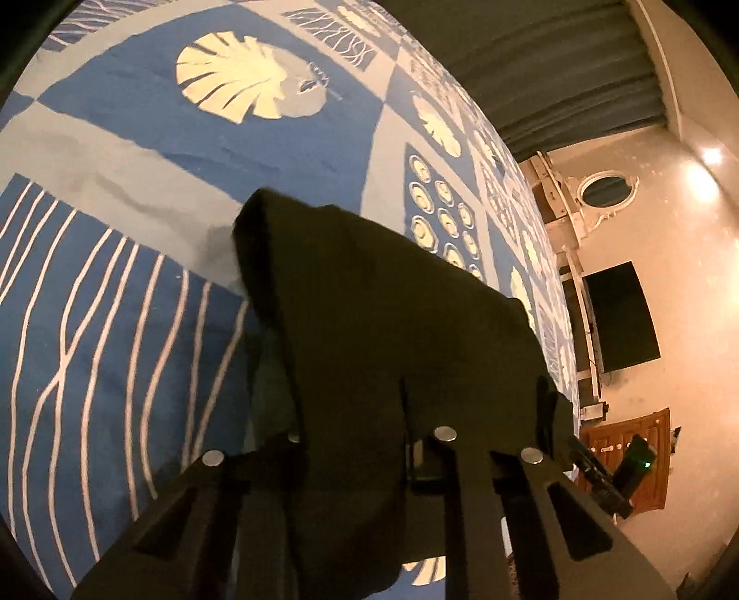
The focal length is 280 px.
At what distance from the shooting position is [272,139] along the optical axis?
0.141 m

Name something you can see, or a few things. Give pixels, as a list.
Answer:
- pants [379,333]
- wooden cabinet [659,481]
- dark screen [619,318]
- oval mirror [605,189]

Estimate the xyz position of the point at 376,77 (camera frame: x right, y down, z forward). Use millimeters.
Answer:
(7, -315, 289)

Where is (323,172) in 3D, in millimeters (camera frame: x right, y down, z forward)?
(-31, -89, 166)

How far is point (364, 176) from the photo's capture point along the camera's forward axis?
19.8cm

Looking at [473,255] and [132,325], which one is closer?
[132,325]

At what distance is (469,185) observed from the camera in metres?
0.398

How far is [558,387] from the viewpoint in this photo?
0.558 m

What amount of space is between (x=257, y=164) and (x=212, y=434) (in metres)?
0.132

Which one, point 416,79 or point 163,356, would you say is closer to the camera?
point 163,356

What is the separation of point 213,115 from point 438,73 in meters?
0.978

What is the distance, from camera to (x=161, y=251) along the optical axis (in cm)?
8.6

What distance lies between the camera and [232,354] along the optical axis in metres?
0.099

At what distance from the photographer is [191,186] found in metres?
0.100

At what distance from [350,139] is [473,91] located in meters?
3.006

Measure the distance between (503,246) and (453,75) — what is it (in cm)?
274.2

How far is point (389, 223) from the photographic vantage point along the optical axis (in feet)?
0.658

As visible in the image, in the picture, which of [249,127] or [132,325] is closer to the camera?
[132,325]
